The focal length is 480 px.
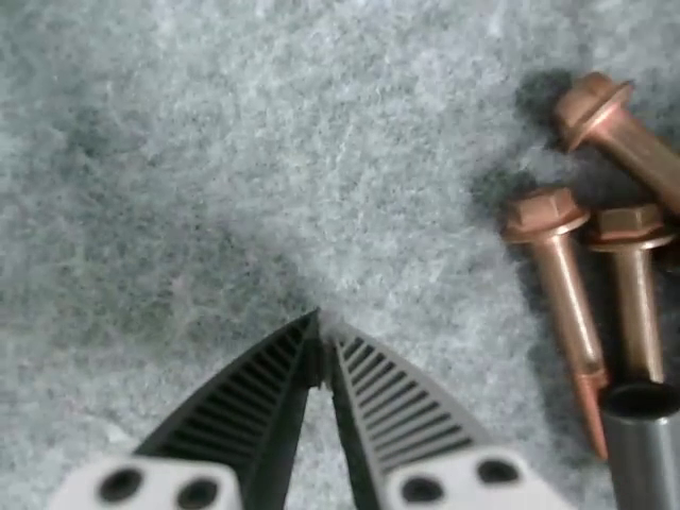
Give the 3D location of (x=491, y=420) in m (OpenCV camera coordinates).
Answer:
(0.041, 0.045, 0.132)

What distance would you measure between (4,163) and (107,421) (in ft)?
0.260

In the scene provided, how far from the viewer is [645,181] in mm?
108

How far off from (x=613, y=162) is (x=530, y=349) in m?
0.051

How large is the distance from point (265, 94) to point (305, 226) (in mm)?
36

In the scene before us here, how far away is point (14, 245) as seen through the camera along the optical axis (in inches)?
5.42

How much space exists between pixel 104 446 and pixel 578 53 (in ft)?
0.549

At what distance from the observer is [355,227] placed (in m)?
0.128

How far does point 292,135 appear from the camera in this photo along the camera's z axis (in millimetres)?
126

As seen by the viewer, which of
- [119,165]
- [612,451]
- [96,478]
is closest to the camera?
[96,478]

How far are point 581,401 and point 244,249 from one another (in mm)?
95

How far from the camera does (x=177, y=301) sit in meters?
0.135

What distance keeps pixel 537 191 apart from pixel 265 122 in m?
0.071

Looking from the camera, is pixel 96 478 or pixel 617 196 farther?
pixel 617 196

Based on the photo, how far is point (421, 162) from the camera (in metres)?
0.124

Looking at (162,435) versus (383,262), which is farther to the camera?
(383,262)

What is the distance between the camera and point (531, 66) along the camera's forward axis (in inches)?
4.67

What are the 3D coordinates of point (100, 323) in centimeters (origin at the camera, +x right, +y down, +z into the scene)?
(-6.8, 2.0, 13.8)

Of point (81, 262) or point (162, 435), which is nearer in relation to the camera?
point (162, 435)

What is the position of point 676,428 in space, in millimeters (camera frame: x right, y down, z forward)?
(73, 38, 104)

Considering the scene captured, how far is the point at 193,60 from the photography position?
127 mm

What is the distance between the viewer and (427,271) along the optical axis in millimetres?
128

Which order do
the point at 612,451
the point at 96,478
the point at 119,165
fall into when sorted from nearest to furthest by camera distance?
the point at 96,478 → the point at 612,451 → the point at 119,165
